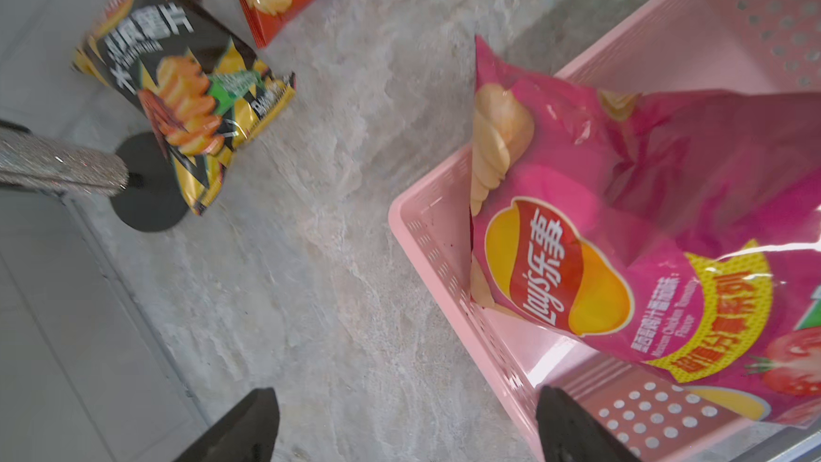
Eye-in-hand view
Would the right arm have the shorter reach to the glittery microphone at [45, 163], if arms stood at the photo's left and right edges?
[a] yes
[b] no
[b]

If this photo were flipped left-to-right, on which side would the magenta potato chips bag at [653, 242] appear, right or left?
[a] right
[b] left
[b]

